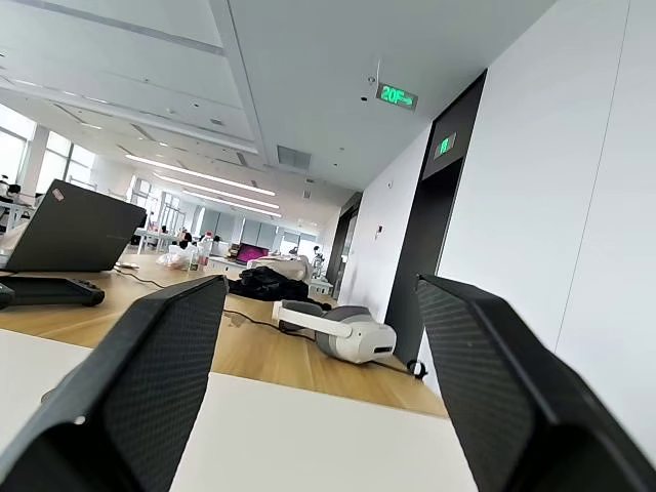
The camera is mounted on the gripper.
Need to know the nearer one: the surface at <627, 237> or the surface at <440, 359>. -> the surface at <440, 359>
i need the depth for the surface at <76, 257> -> 83.2 centimeters
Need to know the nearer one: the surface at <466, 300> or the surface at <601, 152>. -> the surface at <466, 300>
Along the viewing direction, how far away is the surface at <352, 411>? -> 38.9 centimeters
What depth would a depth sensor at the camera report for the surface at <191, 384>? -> 8.1 centimeters
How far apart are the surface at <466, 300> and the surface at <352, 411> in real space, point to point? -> 36.0 centimeters
